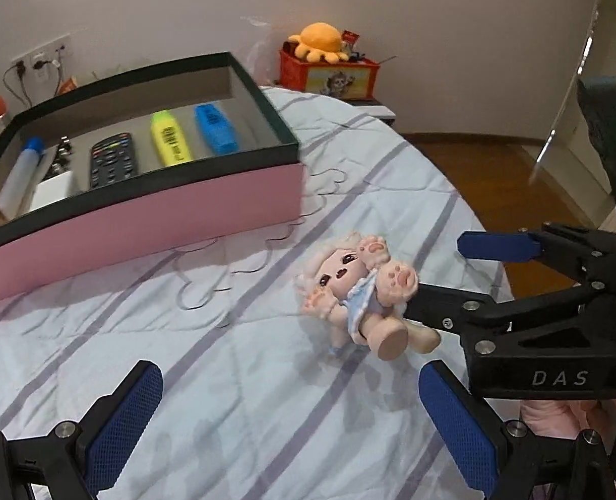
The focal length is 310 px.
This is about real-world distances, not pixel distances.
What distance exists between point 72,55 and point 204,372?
119.0 centimetres

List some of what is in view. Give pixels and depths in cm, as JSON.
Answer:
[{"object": "blue marker", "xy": [216, 127], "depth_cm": 24.7}, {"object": "round bed", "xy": [245, 446], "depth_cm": 11.7}, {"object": "pink box", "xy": [119, 224], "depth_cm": 15.5}, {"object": "doll", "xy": [361, 290], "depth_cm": 12.0}]

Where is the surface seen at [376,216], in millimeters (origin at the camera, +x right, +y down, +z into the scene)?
(49, -24, 219)

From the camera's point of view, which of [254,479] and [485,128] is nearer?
[254,479]

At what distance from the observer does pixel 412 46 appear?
119.2 cm

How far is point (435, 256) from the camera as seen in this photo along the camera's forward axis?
20.0 cm

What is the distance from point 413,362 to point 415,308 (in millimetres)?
41

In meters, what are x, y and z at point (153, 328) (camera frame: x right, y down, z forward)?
(-0.083, 0.042, 0.150)

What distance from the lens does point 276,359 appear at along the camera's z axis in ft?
0.481

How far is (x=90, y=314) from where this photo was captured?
0.487 feet

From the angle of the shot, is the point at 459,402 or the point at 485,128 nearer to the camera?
the point at 459,402

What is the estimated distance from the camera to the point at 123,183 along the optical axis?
141 millimetres

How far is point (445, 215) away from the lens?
228 mm

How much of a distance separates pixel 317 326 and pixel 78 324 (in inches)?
5.56

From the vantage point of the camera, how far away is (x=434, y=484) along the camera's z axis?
106 mm

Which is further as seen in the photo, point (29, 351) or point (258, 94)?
point (258, 94)

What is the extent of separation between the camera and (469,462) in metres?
0.064

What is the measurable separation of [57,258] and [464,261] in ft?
0.891
